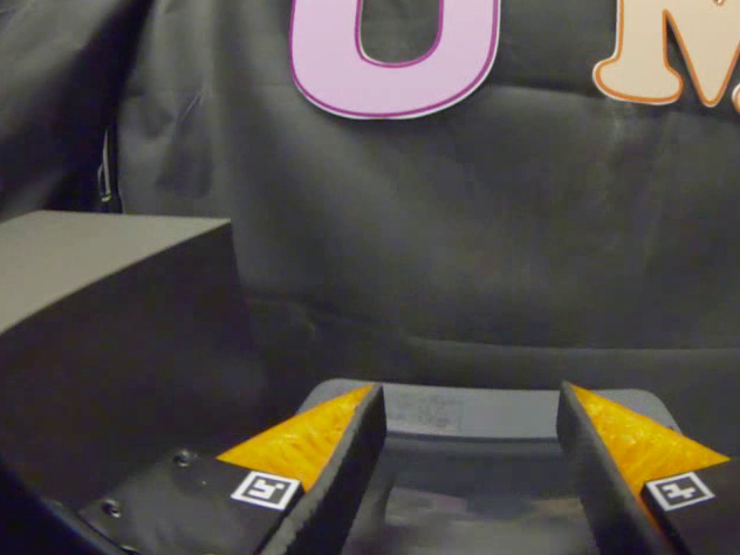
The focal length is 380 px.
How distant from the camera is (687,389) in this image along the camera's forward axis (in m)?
0.429

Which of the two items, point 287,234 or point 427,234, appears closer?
point 427,234

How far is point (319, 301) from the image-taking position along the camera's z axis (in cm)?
57.4

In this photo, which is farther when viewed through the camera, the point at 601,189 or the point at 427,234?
the point at 427,234

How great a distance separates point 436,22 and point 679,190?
1.179ft

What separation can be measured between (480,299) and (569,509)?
311 millimetres

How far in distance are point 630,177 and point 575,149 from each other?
75 mm

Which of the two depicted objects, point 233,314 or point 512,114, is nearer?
point 233,314

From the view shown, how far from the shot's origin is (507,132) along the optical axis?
36.1 cm

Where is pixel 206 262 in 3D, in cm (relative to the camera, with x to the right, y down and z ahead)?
(-11.6, -0.9, 25.4)

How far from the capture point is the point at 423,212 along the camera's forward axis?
17.56 inches

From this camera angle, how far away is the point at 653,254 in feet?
1.205

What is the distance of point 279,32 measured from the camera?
398mm

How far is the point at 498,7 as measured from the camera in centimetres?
28.6

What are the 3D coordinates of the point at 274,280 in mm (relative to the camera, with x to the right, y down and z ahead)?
(-149, 7, 585)

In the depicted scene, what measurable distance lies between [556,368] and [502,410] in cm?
19.8

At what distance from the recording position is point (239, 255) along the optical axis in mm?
572
